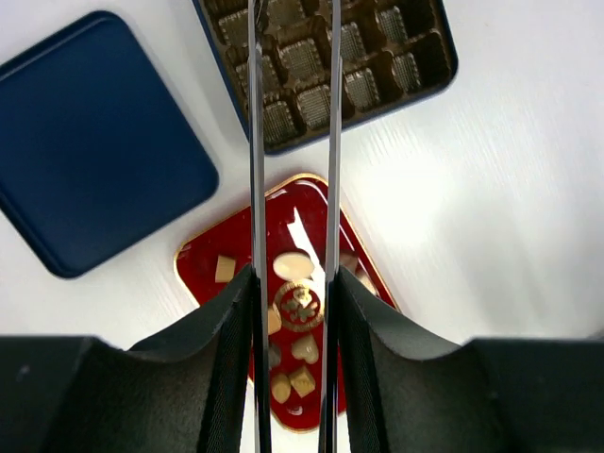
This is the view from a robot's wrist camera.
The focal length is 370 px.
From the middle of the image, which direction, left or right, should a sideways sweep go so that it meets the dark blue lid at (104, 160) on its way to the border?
Left
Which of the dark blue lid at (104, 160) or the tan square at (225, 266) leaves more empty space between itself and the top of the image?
The tan square
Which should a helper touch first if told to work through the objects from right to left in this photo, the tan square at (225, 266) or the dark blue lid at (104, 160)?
The tan square
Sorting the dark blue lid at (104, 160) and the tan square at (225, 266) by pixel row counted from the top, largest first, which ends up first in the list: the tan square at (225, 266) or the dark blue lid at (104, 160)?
The tan square
